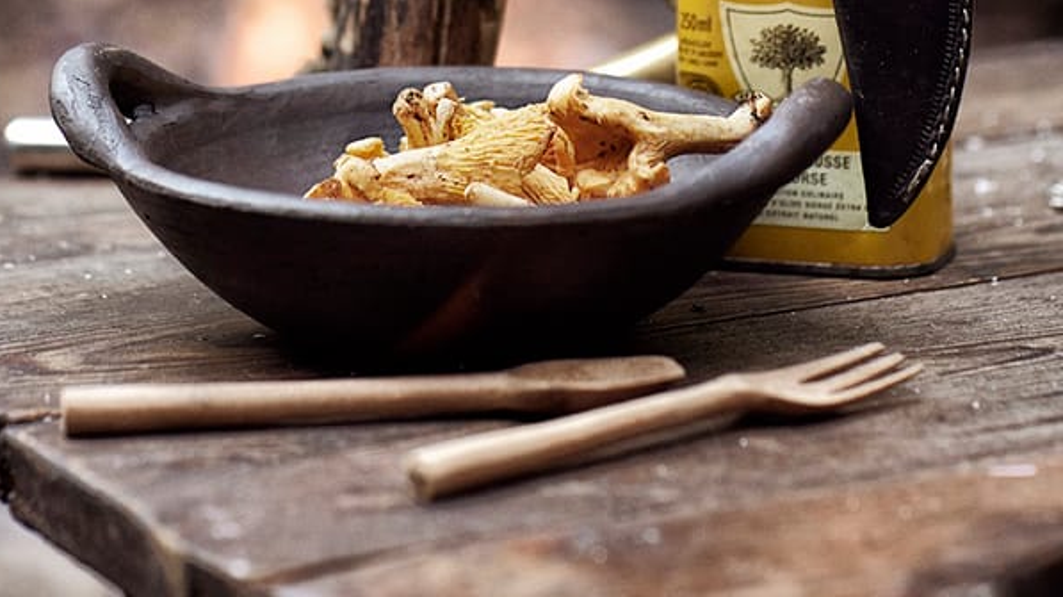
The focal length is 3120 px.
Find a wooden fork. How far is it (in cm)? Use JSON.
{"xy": [654, 419], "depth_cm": 75.2}
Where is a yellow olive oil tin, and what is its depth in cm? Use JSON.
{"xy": [782, 40], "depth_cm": 90.8}
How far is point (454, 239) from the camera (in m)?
0.75
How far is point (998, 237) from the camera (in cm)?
95.6
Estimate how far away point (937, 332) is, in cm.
84.9
